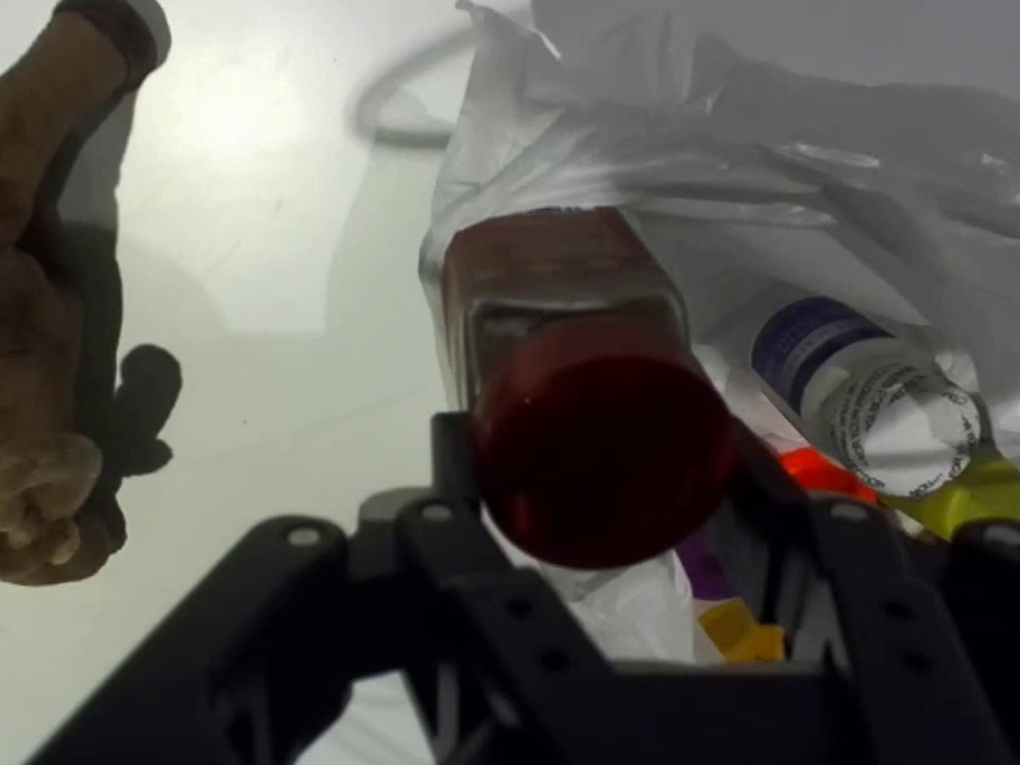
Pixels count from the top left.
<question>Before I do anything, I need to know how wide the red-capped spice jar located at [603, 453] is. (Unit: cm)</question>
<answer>around 3.8 cm</answer>
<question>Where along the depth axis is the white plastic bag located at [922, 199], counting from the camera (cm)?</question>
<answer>around 31.1 cm</answer>
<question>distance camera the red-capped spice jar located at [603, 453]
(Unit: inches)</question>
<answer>around 5.8 in</answer>
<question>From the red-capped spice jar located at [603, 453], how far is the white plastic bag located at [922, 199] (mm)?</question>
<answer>around 230 mm</answer>
